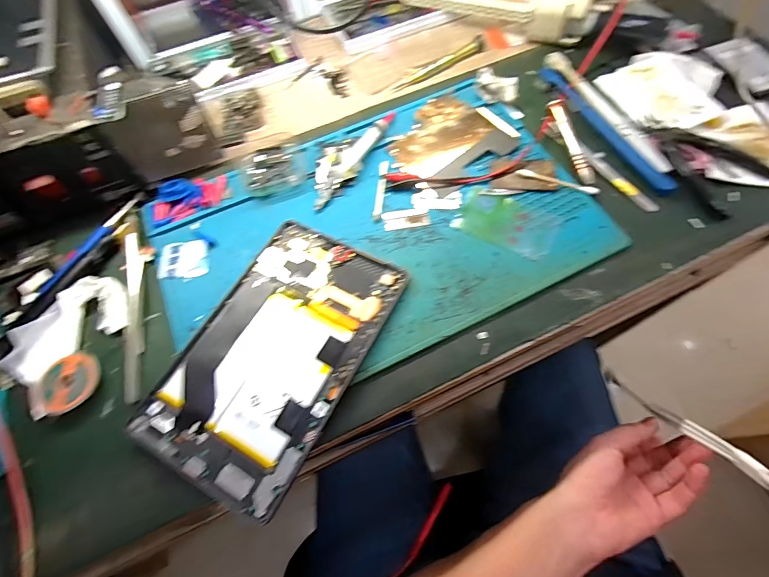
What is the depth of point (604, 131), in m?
0.37
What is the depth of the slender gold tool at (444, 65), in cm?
43.7
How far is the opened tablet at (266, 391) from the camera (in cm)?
29.1
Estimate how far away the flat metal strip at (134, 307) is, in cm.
31.2
